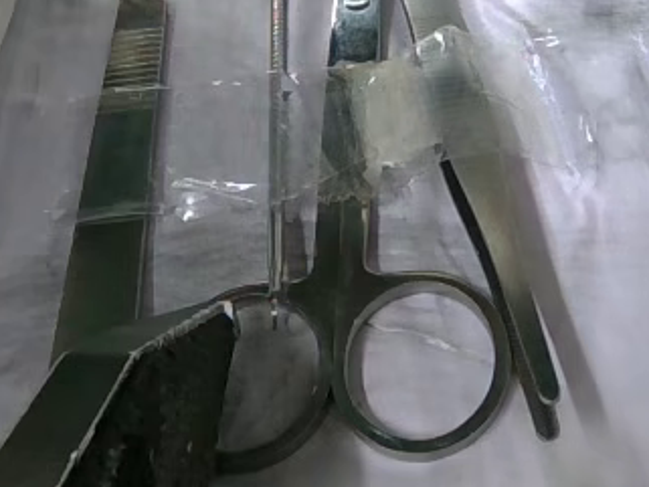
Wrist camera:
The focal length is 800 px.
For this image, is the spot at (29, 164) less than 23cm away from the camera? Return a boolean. True
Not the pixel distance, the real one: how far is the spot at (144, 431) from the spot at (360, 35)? 8.7cm.
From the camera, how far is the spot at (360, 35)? 13.9cm.
